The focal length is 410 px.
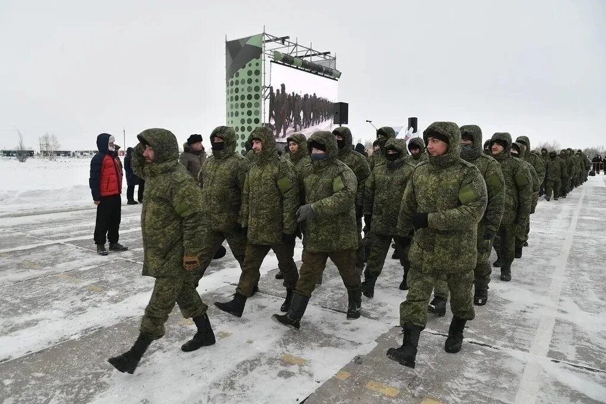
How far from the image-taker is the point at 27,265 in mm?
5781

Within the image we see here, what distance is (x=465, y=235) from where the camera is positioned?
3.19 meters

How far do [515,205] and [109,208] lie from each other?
6.05 m

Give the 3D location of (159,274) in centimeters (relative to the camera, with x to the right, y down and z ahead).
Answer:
(-105, 53, 301)

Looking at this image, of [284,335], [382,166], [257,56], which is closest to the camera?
[284,335]

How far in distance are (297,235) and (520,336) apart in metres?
2.28

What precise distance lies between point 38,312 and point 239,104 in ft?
51.2

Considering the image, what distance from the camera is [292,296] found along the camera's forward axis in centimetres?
428

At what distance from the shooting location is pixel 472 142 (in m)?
4.38

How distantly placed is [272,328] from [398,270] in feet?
9.41

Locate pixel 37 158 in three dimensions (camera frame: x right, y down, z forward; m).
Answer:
(-38.94, -6.32, 60.03)

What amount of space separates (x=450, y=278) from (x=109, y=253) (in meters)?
5.36

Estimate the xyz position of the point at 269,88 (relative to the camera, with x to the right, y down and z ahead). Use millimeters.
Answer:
(-1494, -5037, 18203)

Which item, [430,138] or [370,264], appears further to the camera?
[370,264]

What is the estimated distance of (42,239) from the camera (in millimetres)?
7395

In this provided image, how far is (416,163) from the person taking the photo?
582cm

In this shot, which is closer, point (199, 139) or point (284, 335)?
point (284, 335)

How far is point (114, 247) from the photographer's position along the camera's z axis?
6703 mm

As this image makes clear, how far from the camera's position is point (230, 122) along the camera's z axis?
1883 cm

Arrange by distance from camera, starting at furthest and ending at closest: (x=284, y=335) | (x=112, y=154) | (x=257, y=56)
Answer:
1. (x=257, y=56)
2. (x=112, y=154)
3. (x=284, y=335)

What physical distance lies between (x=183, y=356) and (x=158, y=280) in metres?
0.70

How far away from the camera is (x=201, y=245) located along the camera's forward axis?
301cm

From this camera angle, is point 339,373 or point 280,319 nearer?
point 339,373
